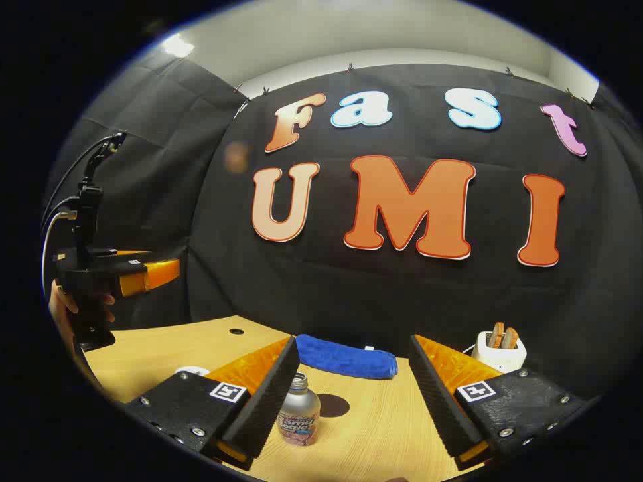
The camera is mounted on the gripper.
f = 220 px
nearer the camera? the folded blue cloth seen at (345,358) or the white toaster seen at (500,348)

The white toaster.

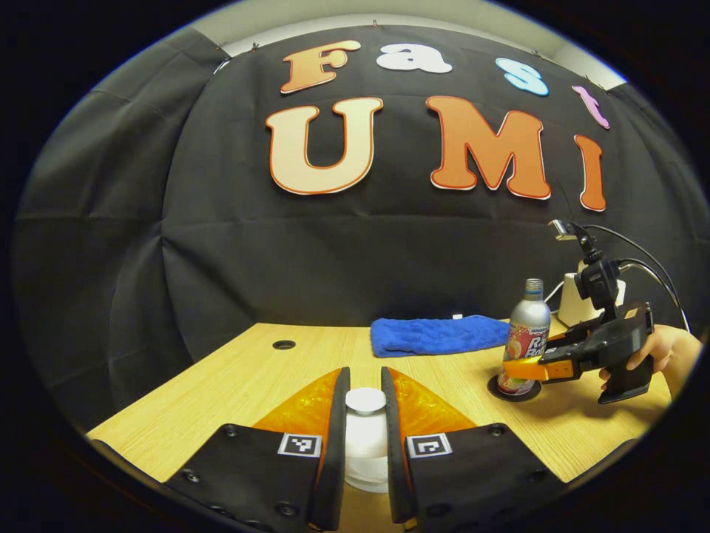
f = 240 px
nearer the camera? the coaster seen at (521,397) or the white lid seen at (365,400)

The white lid.

